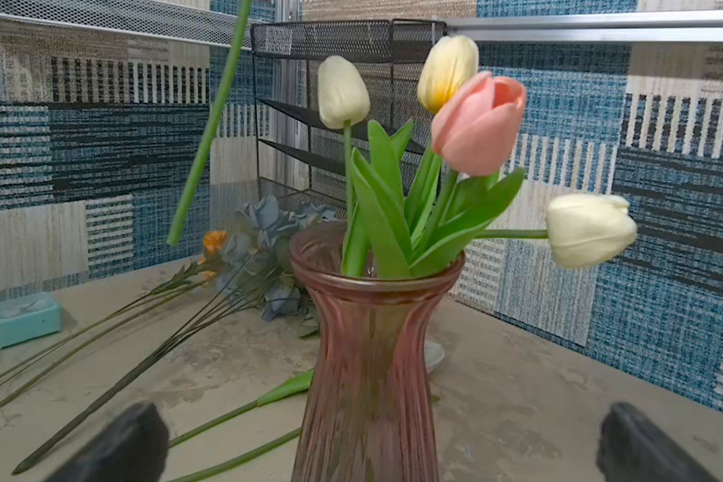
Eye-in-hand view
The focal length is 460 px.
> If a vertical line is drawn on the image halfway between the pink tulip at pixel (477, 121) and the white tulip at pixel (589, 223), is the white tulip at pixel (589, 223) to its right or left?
Right
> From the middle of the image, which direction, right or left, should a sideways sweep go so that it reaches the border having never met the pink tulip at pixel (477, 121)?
Left
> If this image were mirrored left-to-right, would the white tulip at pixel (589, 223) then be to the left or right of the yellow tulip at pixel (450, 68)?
Left
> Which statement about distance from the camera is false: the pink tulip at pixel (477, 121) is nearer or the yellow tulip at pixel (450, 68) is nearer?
The yellow tulip is nearer
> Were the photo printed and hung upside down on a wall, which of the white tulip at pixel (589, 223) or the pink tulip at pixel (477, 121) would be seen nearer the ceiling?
The white tulip
